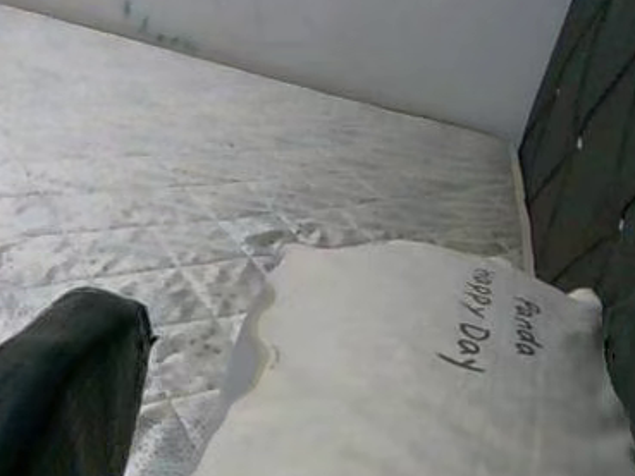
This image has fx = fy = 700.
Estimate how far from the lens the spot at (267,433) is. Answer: 42.7 centimetres.
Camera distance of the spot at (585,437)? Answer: 43.3 centimetres.
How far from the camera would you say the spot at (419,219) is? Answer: 100.5 centimetres.
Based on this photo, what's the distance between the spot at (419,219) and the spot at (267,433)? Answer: 62.1 centimetres.
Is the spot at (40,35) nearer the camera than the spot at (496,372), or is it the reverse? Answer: The spot at (496,372).
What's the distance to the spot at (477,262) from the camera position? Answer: 61.6 centimetres.
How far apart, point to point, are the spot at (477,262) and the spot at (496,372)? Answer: 17.4 centimetres.
